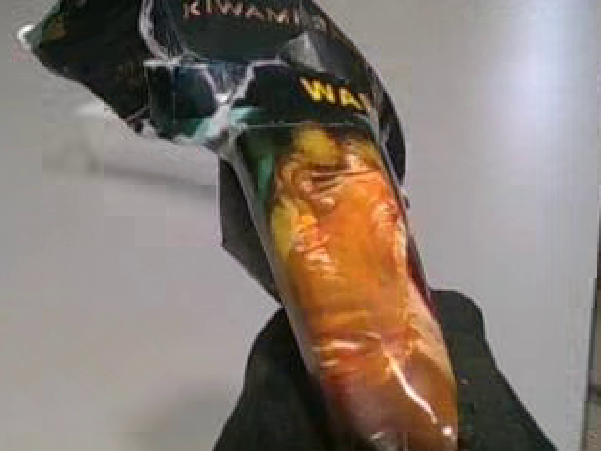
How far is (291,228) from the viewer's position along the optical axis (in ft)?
0.24

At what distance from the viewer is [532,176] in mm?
399

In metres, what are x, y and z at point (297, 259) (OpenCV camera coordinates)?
(0.000, 0.003, 0.073)

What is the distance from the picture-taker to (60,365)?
0.954 feet

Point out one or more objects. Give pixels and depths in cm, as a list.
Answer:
- snack wrapper (318, 230): 7.4 cm
- orange-and-black wrapper (307, 182): 7.7 cm

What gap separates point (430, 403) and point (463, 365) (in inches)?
0.46

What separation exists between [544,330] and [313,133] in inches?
9.30

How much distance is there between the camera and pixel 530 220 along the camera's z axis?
1.186ft

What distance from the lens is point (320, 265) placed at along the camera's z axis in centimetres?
7.2

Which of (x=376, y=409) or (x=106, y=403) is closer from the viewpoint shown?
(x=376, y=409)

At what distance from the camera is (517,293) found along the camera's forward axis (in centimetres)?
31.4

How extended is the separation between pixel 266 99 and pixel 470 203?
0.31 metres

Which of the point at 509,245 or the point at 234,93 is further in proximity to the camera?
the point at 509,245

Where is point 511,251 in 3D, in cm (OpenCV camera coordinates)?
(9.2, 1.2, 34.0)

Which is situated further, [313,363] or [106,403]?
[106,403]

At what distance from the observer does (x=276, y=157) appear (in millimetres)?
79

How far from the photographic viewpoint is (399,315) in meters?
0.07
